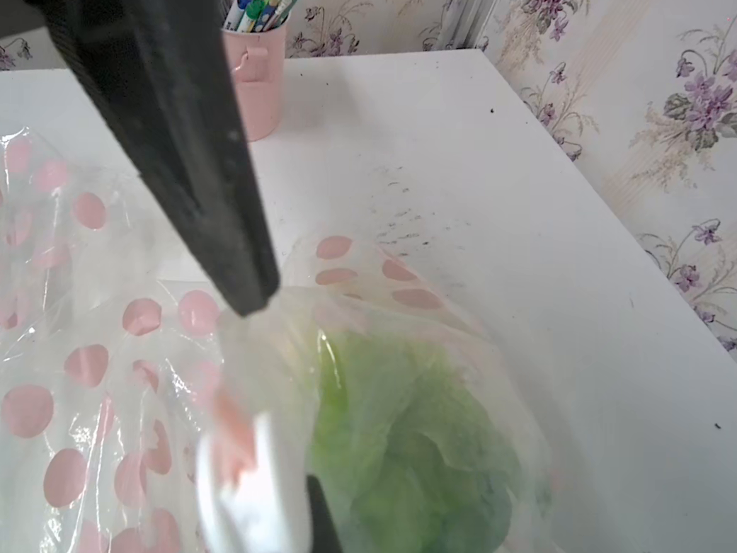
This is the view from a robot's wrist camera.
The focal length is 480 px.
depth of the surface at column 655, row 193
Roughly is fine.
22 inches

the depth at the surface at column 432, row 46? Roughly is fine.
29 inches

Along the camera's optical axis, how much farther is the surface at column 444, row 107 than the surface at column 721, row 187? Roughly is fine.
4 inches

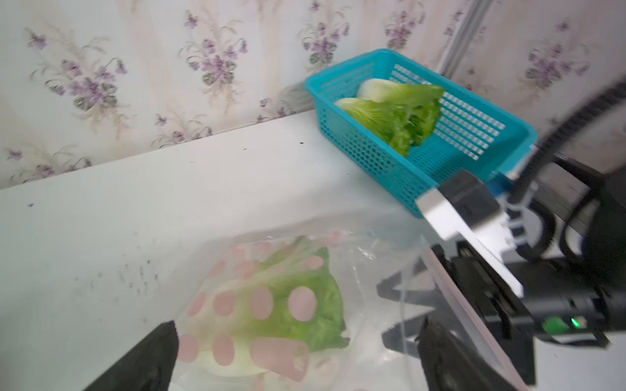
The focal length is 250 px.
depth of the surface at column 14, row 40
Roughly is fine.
12 inches

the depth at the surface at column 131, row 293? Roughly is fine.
13 inches

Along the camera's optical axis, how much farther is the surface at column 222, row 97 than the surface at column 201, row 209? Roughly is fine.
4 inches

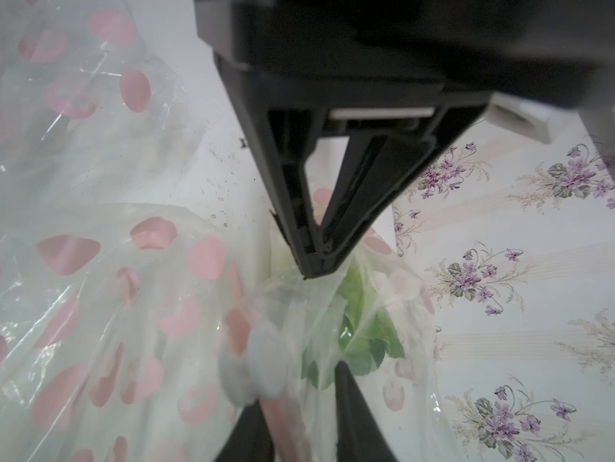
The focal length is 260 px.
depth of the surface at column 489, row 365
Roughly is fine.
17 inches

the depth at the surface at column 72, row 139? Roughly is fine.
7 inches

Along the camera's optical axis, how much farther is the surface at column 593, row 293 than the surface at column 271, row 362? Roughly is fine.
12 inches

